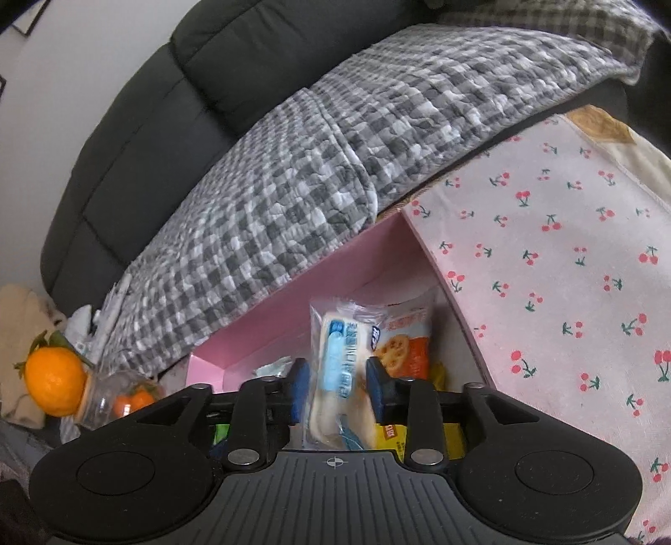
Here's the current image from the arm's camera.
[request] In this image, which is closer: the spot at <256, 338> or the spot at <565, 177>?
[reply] the spot at <565, 177>
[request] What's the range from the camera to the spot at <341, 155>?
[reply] approx. 27.6 centimetres
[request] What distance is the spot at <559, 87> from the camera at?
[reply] approx. 18.9 centimetres
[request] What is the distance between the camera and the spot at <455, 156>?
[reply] approx. 23.9 centimetres
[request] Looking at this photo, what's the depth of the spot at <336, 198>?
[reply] approx. 27.2 centimetres
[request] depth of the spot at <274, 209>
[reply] approx. 30.4 centimetres
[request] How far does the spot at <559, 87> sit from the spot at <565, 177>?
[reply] approx. 10.8 centimetres
